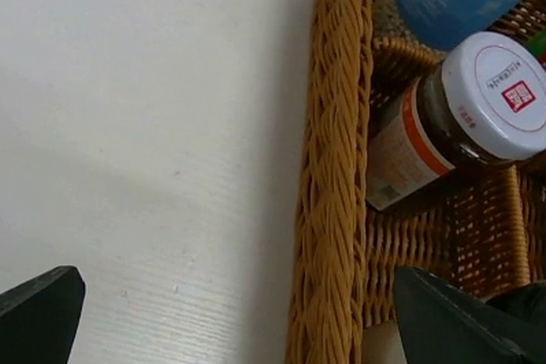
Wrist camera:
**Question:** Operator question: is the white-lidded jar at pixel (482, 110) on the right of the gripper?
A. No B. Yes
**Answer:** B

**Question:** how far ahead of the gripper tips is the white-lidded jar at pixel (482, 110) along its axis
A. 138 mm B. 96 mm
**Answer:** B

